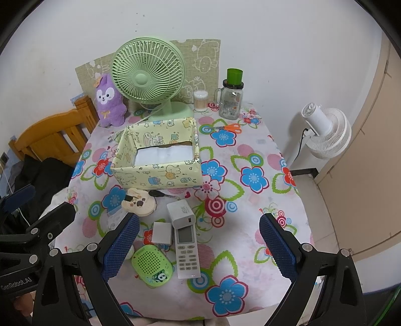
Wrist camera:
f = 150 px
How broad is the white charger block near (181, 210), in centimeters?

4.5 cm

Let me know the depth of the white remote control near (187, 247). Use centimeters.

27.7 cm

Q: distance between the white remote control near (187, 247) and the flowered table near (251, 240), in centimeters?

13.6 cm

